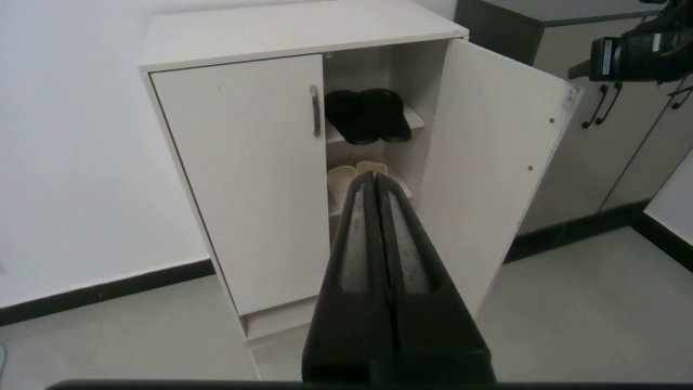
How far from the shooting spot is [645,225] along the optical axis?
1083mm

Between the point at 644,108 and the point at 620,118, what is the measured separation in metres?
0.064

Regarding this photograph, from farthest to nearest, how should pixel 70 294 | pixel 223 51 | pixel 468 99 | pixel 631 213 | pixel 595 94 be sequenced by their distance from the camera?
pixel 631 213, pixel 70 294, pixel 595 94, pixel 468 99, pixel 223 51

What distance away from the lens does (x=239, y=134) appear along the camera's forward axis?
0.473 m

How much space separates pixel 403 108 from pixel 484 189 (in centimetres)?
20.8

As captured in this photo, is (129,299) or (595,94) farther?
(129,299)

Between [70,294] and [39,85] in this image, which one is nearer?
[39,85]

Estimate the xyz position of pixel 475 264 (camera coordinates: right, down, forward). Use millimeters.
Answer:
(245, 121, 668)

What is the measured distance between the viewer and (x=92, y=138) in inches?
25.78

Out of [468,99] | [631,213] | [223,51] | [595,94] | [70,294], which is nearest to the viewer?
[223,51]

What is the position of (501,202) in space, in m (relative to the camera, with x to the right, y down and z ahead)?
(0.248, 0.003, 0.563)

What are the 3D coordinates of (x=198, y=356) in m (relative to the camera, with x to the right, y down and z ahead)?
(-0.330, 0.355, 0.809)

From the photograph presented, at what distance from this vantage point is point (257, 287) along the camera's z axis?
2.277ft

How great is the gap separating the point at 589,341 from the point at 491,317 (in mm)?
227

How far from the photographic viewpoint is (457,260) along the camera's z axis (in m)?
0.704

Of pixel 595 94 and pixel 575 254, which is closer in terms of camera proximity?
pixel 595 94

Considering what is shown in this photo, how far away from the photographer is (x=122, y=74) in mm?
606

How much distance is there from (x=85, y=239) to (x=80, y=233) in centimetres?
2.0

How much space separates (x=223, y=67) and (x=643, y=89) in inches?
31.88

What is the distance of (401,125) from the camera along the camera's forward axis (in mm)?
624

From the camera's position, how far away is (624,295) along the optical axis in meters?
0.940

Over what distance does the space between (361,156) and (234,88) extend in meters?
0.460

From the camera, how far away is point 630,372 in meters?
0.803
